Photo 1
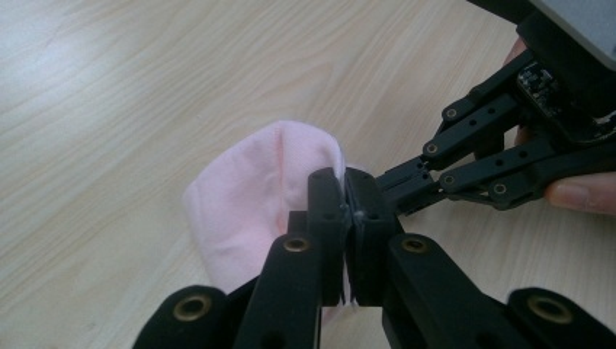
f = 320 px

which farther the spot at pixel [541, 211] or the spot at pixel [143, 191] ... The spot at pixel [541, 211]
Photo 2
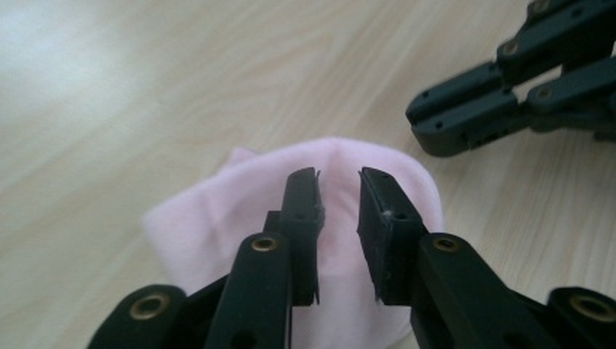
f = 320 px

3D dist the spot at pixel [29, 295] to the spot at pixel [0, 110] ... 99 mm
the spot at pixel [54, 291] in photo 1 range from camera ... 149 mm
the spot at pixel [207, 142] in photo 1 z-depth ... 202 mm
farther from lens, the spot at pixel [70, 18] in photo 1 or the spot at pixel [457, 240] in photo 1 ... The spot at pixel [70, 18] in photo 1
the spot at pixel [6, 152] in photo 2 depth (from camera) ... 146 mm
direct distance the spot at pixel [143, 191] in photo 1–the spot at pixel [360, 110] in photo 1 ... 156 mm
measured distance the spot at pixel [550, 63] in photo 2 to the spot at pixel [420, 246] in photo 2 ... 111 mm
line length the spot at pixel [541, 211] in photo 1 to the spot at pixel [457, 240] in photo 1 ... 72 mm
